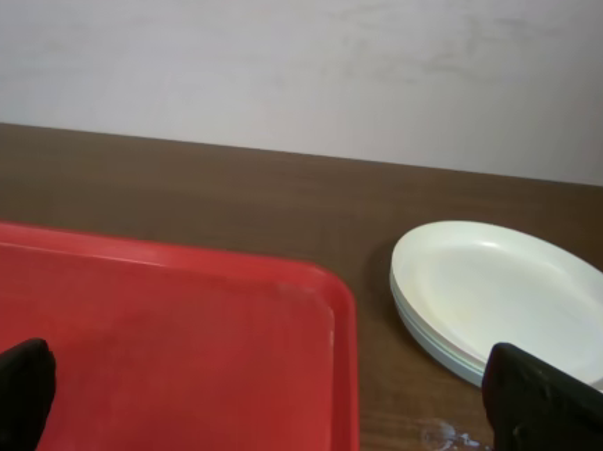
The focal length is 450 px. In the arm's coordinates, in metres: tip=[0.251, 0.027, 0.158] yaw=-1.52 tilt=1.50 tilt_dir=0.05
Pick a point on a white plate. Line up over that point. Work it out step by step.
White plate: at (495, 286)
Spot straight below the gripper: below the image
Offset right in the image ≈ 0.201 m
Offset up in the image ≈ 0.236 m
Image right, in the arm's axes = (cos(yaw), sin(yaw)) = (cos(-1.52), sin(-1.52)) = (0.051, -0.999)
Image up, in the arm's axes = (-sin(yaw), cos(yaw)) = (0.999, 0.051)
Move = offset right × image right + offset up × image up = 0.201 × (0.051, -0.999) + 0.236 × (0.999, 0.051) = (0.246, -0.189) m
Goal = tip + move = (0.251, 0.027) + (0.246, -0.189) = (0.497, -0.162) m
Length of the move = √(0.246² + (-0.189)²) = 0.310 m
Already lined up (within 0.02 m)? 0.310 ≥ 0.02, so no
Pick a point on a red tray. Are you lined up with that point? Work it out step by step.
Red tray: at (197, 335)
Spot straight below the gripper: below the image
Offset right in the image ≈ -0.044 m
Offset up in the image ≈ 0.171 m
Image right, in the arm's axes = (cos(yaw), sin(yaw)) = (cos(-1.52), sin(-1.52)) = (0.051, -0.999)
Image up, in the arm's axes = (-sin(yaw), cos(yaw)) = (0.999, 0.051)
Move = offset right × image right + offset up × image up = -0.044 × (0.051, -0.999) + 0.171 × (0.999, 0.051) = (0.169, 0.053) m
Goal = tip + move = (0.251, 0.027) + (0.169, 0.053) = (0.420, 0.080) m
Length of the move = √(0.169² + 0.053²) = 0.177 m
Lined up (within 0.02 m)? 0.177 ≥ 0.02, so no
